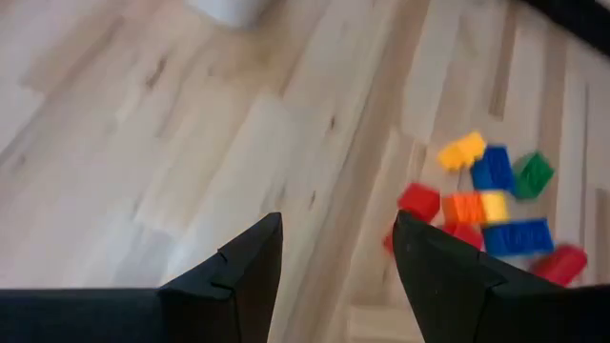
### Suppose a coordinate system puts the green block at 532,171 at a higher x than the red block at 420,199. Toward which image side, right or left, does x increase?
Right

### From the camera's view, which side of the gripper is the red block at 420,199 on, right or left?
Right

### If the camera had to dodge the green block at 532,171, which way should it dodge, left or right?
Left

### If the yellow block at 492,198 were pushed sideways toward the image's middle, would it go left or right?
Left

